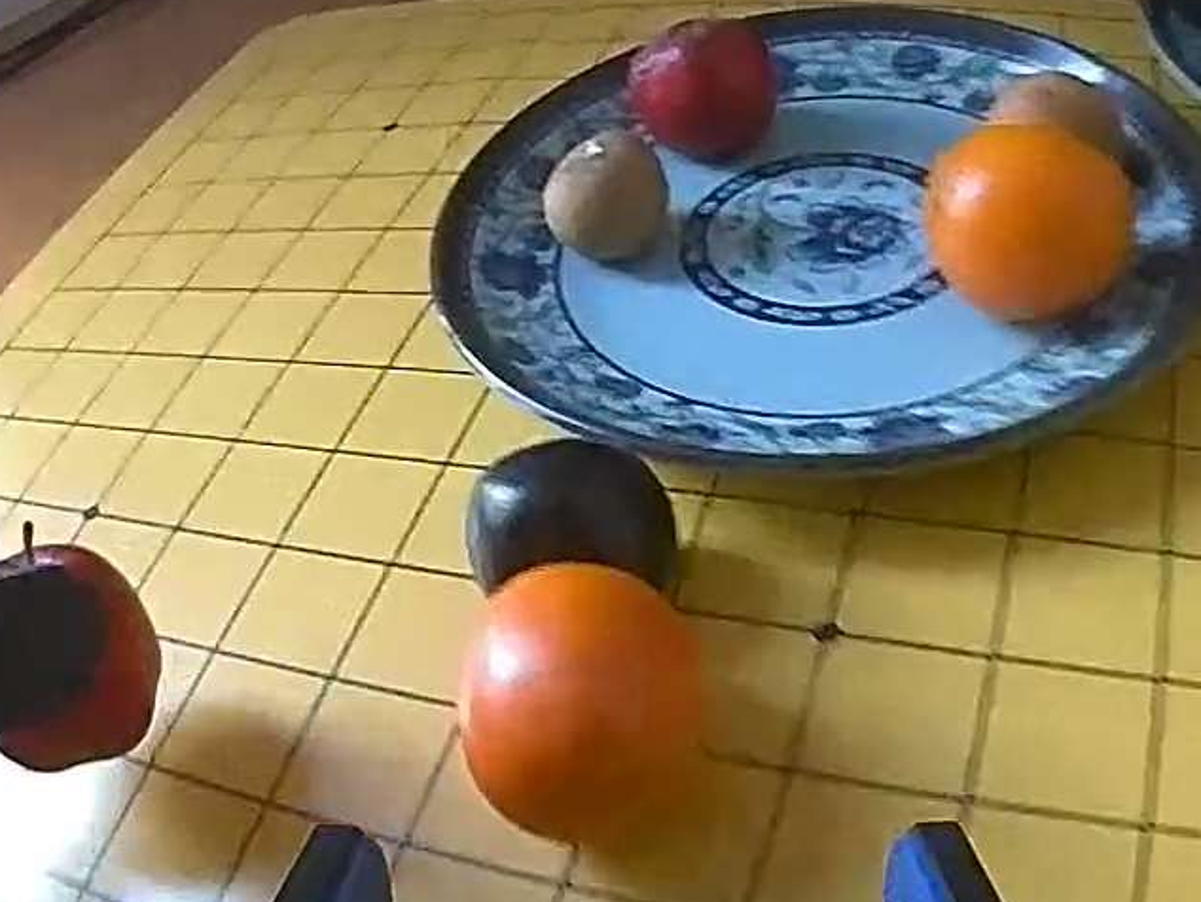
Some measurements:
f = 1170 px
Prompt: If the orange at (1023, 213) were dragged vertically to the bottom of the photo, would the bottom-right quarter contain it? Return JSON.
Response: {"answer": "yes"}

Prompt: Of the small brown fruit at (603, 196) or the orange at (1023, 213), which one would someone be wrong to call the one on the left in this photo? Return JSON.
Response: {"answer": "the orange"}

